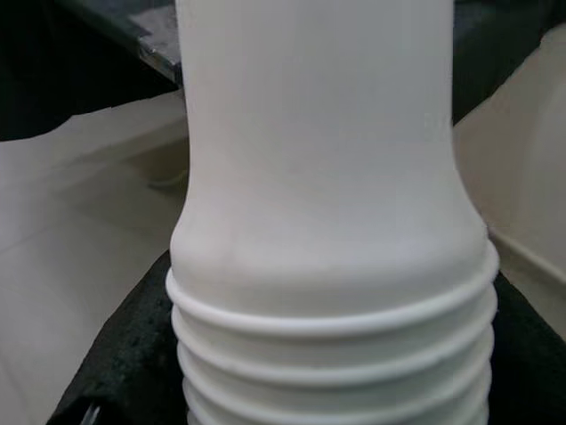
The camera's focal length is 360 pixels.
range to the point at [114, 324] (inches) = 2.5
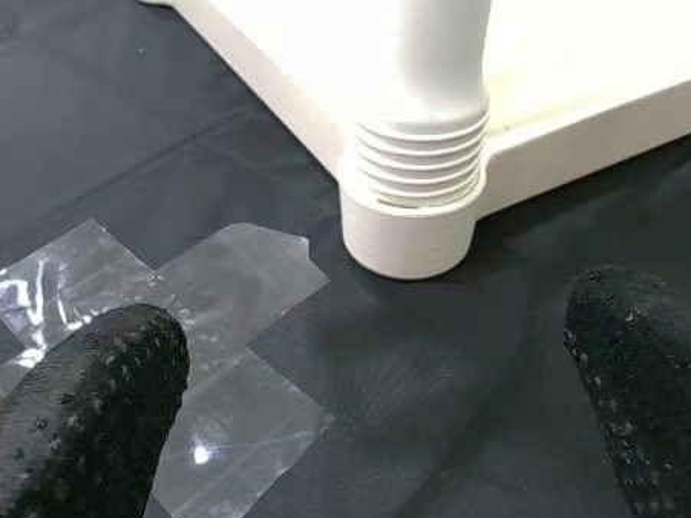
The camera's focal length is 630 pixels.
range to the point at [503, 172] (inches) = 9.3
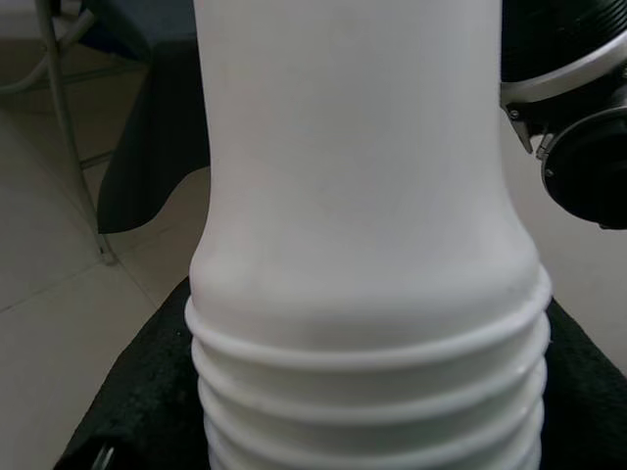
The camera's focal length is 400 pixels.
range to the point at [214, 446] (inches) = 2.4
